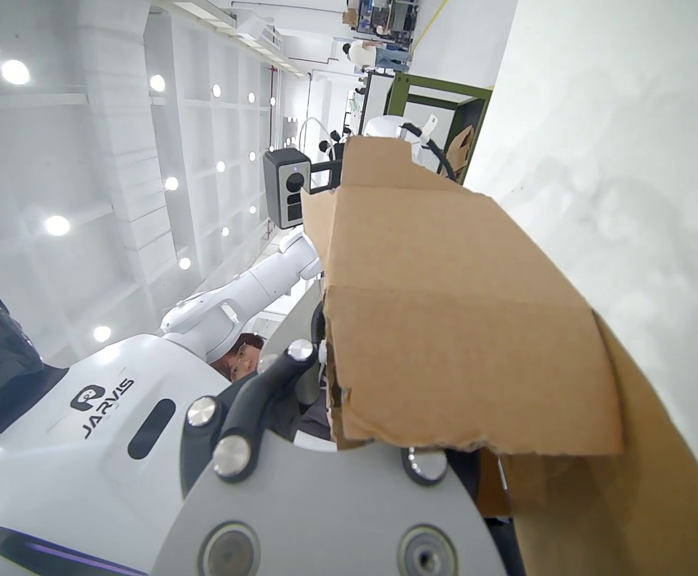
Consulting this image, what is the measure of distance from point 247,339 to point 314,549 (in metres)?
0.960

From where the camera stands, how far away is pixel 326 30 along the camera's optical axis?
494.2 centimetres

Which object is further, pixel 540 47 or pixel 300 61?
pixel 300 61

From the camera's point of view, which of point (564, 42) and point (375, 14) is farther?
point (375, 14)

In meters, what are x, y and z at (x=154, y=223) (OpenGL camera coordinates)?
(-3.051, 0.871, -4.243)

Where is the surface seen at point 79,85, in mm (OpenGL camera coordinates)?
(-3298, 2431, -2992)

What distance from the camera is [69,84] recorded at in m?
2.893

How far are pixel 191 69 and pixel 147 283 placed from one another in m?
3.888

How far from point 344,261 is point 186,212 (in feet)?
18.484

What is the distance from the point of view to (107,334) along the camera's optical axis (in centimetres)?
378.5

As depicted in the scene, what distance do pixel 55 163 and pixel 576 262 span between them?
4831 mm

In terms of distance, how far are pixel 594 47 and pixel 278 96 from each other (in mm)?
7824

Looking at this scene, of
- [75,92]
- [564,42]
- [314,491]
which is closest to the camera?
[314,491]

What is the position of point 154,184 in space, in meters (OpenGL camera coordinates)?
(-2.993, 1.485, -4.143)

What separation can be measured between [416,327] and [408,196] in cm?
7.0

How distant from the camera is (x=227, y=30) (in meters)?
4.752

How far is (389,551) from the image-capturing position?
42mm

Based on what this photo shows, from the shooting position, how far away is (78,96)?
3024 millimetres

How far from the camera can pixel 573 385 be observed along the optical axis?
0.059 m

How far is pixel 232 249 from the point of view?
247.69 inches

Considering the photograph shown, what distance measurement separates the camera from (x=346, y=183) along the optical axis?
0.407 feet

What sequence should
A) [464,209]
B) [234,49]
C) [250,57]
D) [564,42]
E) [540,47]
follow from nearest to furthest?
[464,209], [564,42], [540,47], [234,49], [250,57]

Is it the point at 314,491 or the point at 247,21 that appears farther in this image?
the point at 247,21
